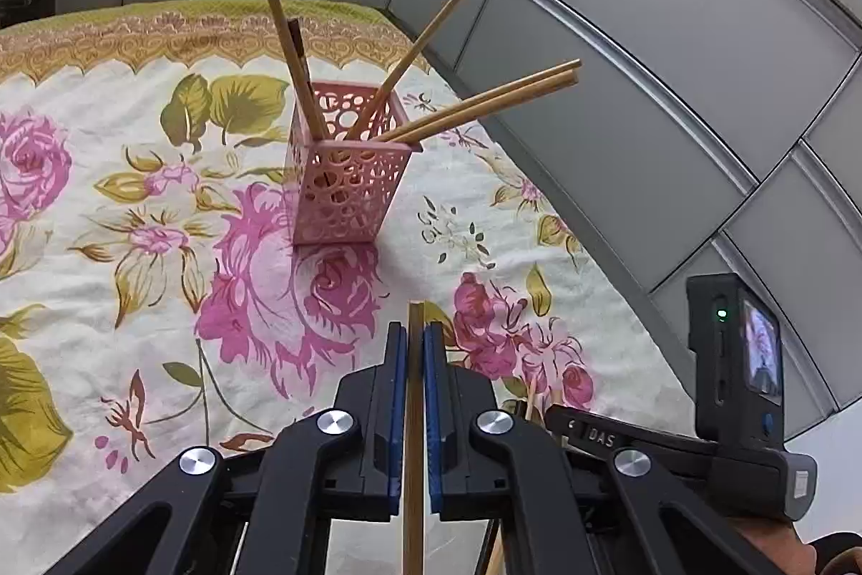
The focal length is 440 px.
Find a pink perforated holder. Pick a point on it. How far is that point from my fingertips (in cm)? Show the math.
Where the fingertips would meet: at (417, 343), depth ≈ 13.1 cm
Pink perforated holder: at (340, 188), depth ≈ 29.2 cm
Forward = object depth − fingertip depth = 29.2 − 13.1 = 16.1 cm
Right of the fingertips ≈ -5.2 cm
Down from the fingertips ≈ -6.2 cm
Straight-line distance = √(forward² + right² + down²) = √(16.1² + (-5.2)² + (-6.2)²) = 18.0 cm
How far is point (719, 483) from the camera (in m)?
0.118
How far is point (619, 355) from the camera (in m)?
0.351
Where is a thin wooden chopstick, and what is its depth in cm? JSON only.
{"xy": [301, 81], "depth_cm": 20.5}
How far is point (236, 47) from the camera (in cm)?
46.1
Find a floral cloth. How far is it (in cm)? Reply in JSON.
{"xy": [122, 304], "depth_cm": 23.9}
